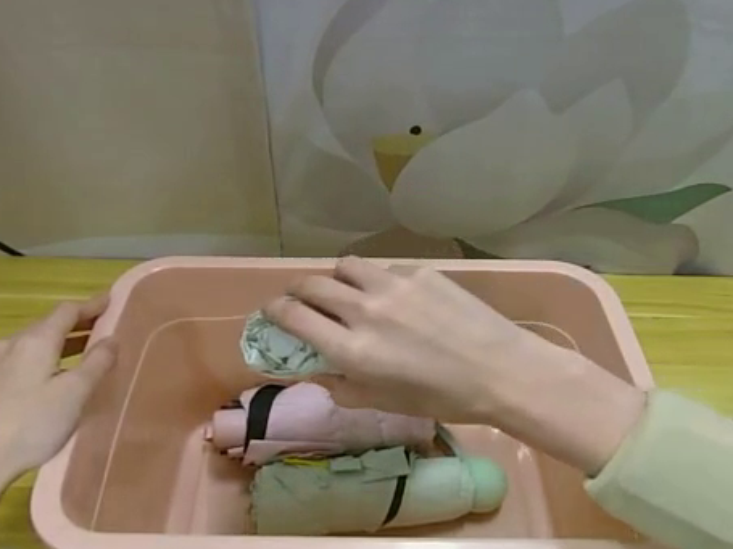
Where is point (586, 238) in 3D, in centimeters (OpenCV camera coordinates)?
(20.9, -3.9, 73.8)

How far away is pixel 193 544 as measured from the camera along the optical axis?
1.188ft

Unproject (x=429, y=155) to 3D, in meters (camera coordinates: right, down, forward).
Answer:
(0.053, -0.113, 0.655)

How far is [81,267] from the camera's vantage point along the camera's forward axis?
0.77 m

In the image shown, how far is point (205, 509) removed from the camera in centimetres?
53.3

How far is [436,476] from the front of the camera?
1.693 feet

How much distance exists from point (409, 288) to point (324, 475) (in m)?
0.22

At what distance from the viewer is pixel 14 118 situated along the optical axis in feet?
2.05

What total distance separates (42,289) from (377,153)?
1.182 feet

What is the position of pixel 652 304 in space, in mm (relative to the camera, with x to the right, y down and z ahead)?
(269, 31, 737)

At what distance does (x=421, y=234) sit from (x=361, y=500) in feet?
0.99

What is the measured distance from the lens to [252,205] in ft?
2.29

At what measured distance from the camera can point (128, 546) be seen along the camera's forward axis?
357mm

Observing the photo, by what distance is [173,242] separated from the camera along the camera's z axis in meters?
0.74

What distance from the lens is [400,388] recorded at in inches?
13.45
